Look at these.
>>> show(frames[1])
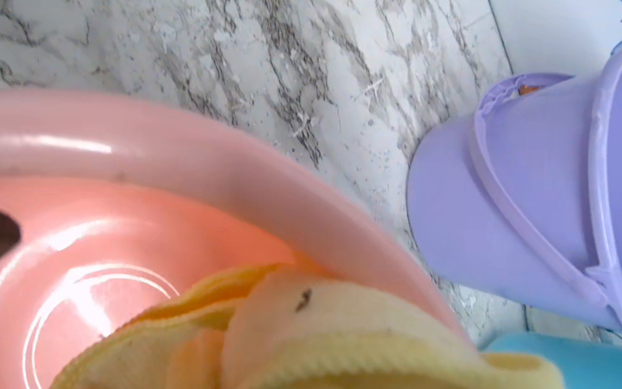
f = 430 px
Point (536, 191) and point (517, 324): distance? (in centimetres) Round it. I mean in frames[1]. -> 26
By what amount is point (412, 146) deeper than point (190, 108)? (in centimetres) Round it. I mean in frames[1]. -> 13
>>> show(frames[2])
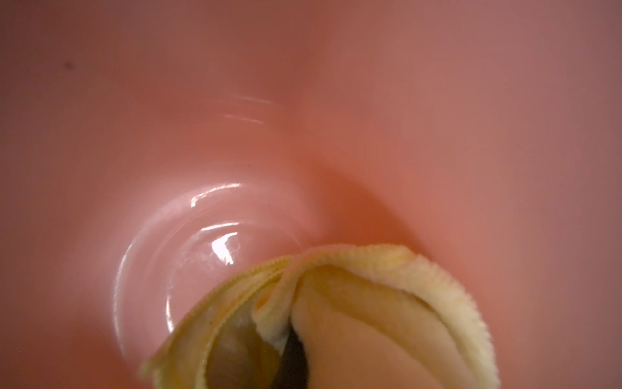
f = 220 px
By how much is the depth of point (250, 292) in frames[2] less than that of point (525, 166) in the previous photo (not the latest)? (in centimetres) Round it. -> 24
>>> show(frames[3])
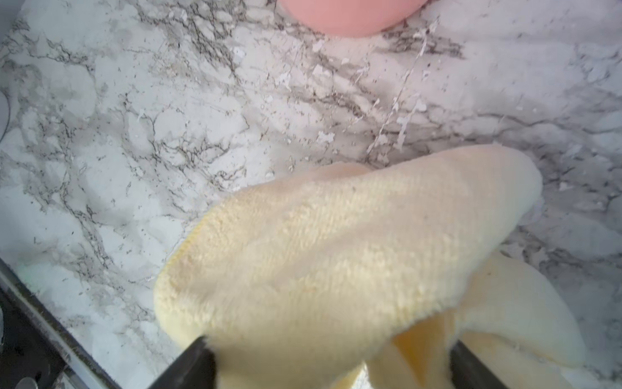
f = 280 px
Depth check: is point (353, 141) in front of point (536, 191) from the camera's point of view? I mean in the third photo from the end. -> No.
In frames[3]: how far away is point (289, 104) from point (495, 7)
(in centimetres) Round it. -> 18
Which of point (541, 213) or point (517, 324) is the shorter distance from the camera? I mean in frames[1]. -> point (541, 213)
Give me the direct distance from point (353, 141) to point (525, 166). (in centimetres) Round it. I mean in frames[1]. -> 14
